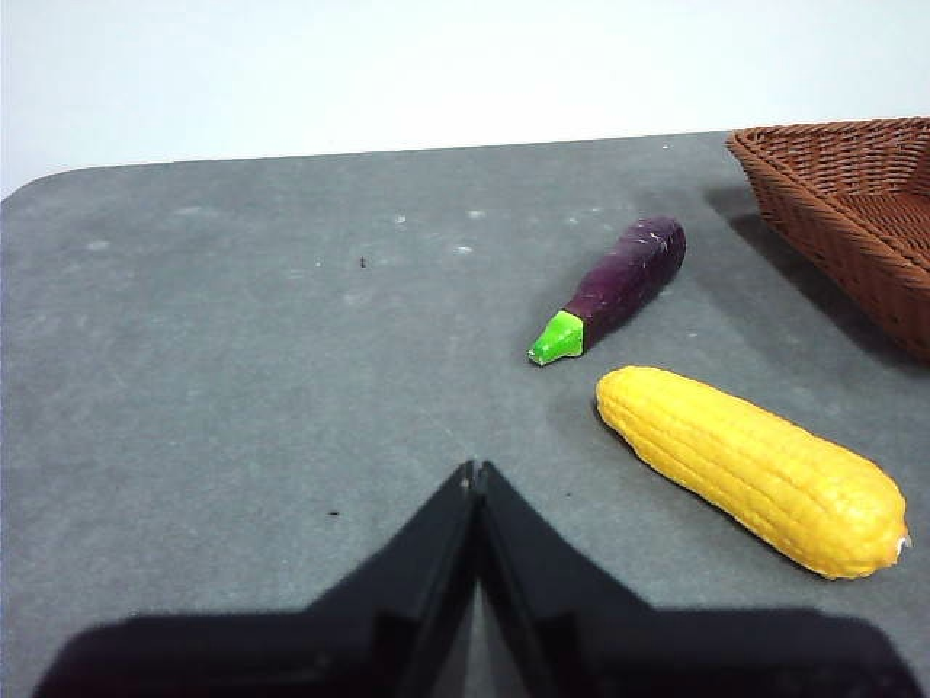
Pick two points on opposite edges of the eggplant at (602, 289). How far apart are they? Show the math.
Real size ≈ 3.6 cm
Opposite edges: (586, 273), (629, 316)
Size in the image = sqrt((629 - 586)^2 + (316 - 273)^2) = 61 px
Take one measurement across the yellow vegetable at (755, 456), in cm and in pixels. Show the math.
Real size ≈ 4.2 cm
Opposite edges: (728, 512), (776, 416)
Size in the image = sqrt((776 - 728)^2 + (512 - 416)^2) = 107 px
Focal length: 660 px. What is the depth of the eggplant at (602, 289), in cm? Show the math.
Depth = focal length * real size / size in the image = 660 * 3.6 / 61 = 39.0 cm
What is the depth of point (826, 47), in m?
0.71
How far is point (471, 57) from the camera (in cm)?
67.7
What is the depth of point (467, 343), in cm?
38.9
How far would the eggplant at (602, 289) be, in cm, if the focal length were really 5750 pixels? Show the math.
Depth = focal length * real size / size in the image = 5750 * 3.6 / 61 = 339.3 cm
